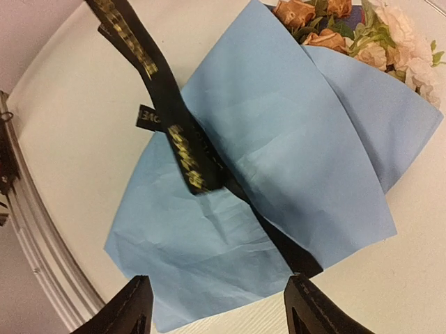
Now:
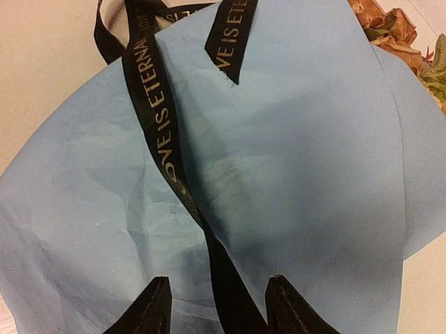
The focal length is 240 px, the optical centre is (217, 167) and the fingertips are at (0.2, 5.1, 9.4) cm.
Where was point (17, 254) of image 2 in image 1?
[142, 259]
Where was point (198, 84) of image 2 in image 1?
[212, 122]
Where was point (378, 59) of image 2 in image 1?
[308, 55]
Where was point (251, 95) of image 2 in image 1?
[241, 118]
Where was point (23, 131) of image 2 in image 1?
[115, 188]
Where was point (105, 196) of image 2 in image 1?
[185, 203]
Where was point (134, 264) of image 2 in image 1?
[214, 233]
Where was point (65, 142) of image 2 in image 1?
[151, 183]
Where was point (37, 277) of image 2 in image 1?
[161, 264]
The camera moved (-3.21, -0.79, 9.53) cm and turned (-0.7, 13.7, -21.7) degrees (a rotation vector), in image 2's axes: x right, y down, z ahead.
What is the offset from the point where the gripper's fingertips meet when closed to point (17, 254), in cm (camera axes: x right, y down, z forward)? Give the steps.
Match in image 1: (142, 259)
Lens distortion: too large to triangulate
Estimated depth ≈ 11.0 cm
Right of the camera ≈ -12.9 cm
Down from the camera ≈ 5.6 cm
Offset = (right, down, depth) - fingertips = (-12.9, 5.6, 11.0) - (0.2, 5.1, 9.4) = (-13.1, 0.5, 1.6) cm
If I closed now, would that point be between the fingertips? no
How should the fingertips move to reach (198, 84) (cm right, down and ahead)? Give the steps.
Match in image 1: (212, 122)
Lens distortion: small
Corrected for the turn = (212, 122) rotated by (0.7, -13.7, 21.7) degrees = (173, 108)
Shift in x = 173 - 198 = -25 px
Pixels from centre = 173 - 217 = -44 px
Depth = (focal length · move right - pixels from centre · move ahead) / shift = (240 · (-3.21) - (-44) · 9.53) / (-25) = (-770.4 - (-419.32)) / (-25) = -351.08 / (-25) = 14.0 cm
Right of the camera ≈ -1.2 cm
Down from the camera ≈ -5.0 cm
Offset = (right, down, depth) - fingertips = (-1.2, -5.0, 14.0) - (0.2, 5.1, 9.4) = (-1.4, -10.1, 4.6) cm
If I closed now, would that point be between the fingertips? no
